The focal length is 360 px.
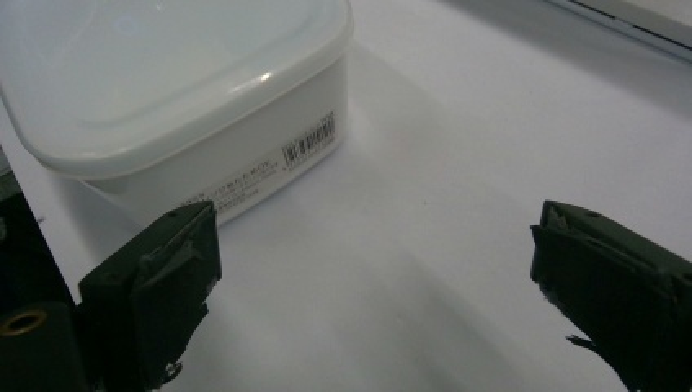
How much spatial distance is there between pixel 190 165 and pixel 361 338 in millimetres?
85

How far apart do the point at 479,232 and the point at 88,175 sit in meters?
0.138

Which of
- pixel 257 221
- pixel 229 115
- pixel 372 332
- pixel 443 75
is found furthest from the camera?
pixel 443 75

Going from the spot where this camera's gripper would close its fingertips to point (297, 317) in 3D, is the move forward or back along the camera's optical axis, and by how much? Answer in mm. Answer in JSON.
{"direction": "forward", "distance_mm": 22}

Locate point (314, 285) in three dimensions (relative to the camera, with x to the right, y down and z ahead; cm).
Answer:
(-1.2, 3.5, 14.1)

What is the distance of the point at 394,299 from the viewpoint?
13.6cm

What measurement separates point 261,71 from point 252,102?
1.0cm

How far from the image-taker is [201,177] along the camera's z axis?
12.4 centimetres

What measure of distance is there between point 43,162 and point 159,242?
57 millimetres

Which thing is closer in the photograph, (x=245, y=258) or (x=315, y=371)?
(x=315, y=371)

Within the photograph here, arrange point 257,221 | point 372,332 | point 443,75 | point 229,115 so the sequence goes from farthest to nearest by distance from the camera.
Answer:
1. point 443,75
2. point 257,221
3. point 372,332
4. point 229,115

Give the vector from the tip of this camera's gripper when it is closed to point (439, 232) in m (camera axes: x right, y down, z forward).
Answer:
(0.031, 0.009, 0.037)

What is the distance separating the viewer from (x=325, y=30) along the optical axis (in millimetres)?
119

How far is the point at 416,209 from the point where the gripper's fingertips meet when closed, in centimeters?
4.8

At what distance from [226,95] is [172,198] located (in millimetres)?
42

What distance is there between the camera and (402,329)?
131 millimetres

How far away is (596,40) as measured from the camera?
204mm

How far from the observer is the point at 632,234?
73 mm

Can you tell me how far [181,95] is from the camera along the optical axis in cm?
10.7

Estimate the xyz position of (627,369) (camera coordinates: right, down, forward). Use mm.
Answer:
(54, 33, 67)

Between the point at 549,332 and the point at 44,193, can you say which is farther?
the point at 44,193

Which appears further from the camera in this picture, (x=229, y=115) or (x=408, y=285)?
(x=408, y=285)

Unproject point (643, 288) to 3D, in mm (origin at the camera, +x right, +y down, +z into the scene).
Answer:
(53, 16, 63)

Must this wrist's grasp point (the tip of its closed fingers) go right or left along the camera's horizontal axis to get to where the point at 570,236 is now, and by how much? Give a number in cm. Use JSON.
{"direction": "right", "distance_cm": 4.1}

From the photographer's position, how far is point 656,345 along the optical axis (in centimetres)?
6.1

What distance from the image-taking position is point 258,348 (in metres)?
0.130

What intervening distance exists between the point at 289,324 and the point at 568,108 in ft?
0.557
